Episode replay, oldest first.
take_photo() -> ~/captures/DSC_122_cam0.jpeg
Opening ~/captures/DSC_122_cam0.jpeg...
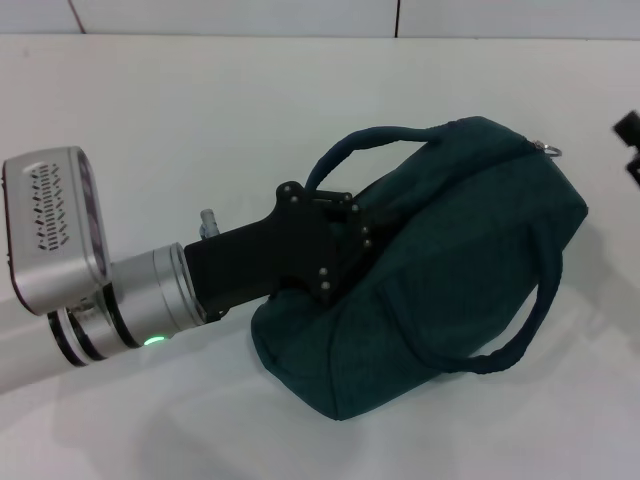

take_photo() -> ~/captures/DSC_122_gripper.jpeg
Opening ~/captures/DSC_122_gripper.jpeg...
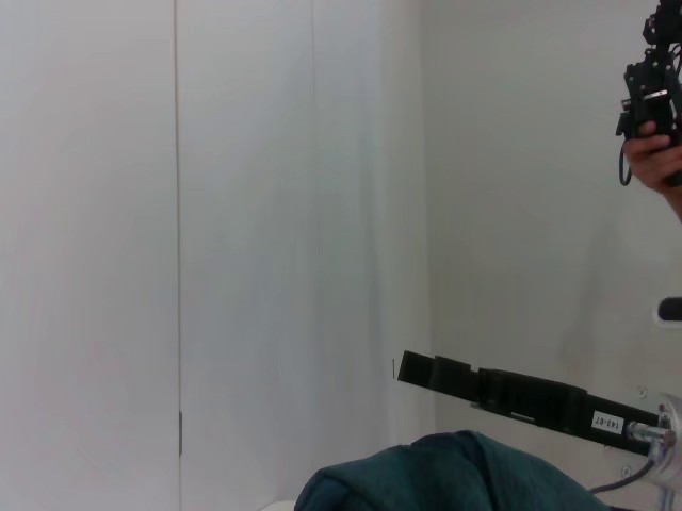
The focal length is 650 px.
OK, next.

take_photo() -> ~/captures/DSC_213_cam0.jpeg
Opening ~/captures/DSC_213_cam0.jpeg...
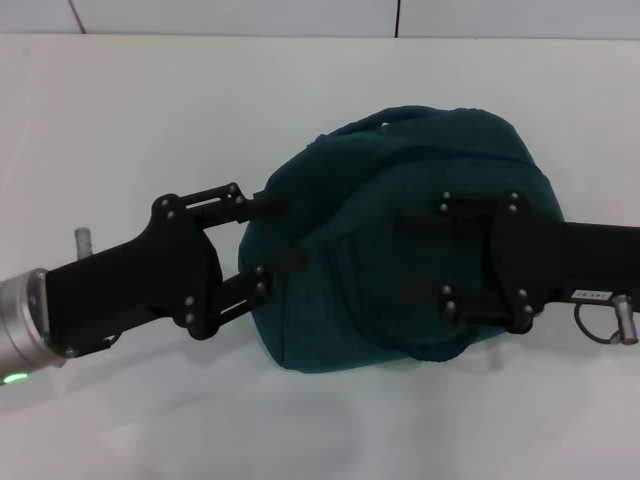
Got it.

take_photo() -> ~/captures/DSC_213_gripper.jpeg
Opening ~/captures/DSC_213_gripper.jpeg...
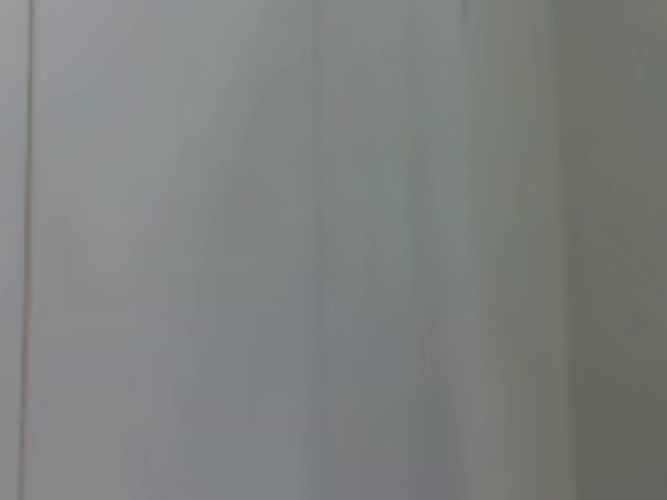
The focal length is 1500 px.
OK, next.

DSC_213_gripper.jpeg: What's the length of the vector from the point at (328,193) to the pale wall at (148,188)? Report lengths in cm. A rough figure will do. Best guess: 27 centimetres.
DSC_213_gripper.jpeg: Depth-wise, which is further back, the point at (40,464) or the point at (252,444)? The point at (252,444) is the farther one.
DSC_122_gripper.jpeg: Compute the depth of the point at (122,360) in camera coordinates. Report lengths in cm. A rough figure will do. Looks like 58 centimetres.
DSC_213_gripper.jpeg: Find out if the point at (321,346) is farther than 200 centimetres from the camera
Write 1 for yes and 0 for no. 0
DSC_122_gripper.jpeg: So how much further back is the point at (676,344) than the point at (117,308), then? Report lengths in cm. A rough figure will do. It's 95 centimetres farther away.
